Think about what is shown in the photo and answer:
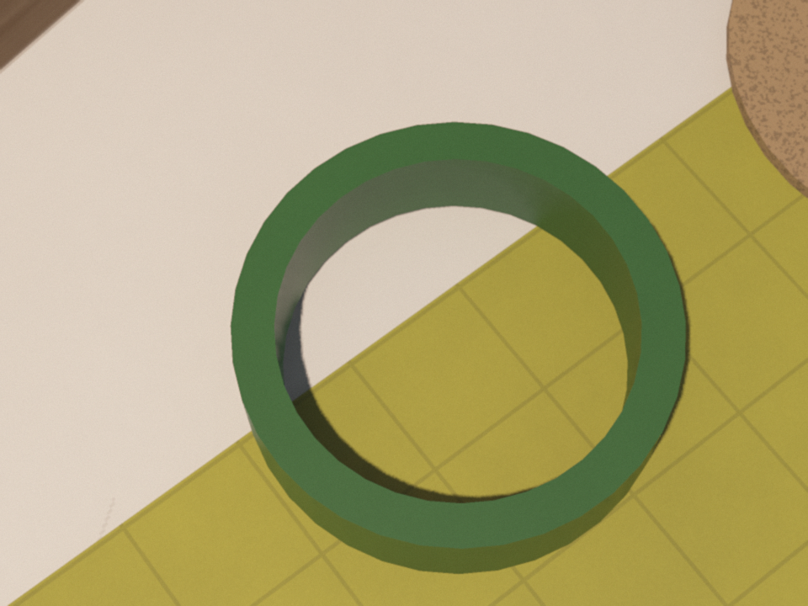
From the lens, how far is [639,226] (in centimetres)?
34.0

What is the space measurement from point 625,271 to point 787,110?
65 millimetres

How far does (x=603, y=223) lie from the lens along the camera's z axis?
34.0 centimetres

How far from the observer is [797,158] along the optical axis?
0.37 m

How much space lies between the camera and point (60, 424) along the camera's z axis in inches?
13.84

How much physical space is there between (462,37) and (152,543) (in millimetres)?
141

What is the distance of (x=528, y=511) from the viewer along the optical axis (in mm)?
318

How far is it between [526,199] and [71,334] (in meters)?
0.11

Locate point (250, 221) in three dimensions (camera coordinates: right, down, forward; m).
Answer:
(-0.035, -0.019, 0.369)

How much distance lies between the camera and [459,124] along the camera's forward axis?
1.146 feet

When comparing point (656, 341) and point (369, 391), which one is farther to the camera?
point (369, 391)

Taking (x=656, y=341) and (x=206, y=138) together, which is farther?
(x=206, y=138)

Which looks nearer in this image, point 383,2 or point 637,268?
point 637,268

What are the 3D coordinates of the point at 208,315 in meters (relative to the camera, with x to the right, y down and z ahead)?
(-0.044, 0.003, 0.361)

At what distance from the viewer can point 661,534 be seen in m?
0.34

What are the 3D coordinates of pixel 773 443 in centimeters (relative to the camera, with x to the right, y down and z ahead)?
(8.0, 3.0, 34.7)

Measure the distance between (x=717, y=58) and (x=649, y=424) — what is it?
0.10 meters

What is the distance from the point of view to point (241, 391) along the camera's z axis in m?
0.33

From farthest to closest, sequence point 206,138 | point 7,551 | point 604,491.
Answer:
point 206,138
point 7,551
point 604,491

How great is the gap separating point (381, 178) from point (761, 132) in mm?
91

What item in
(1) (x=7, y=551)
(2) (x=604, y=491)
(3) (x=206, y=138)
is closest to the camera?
(2) (x=604, y=491)

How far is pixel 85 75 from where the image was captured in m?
0.38
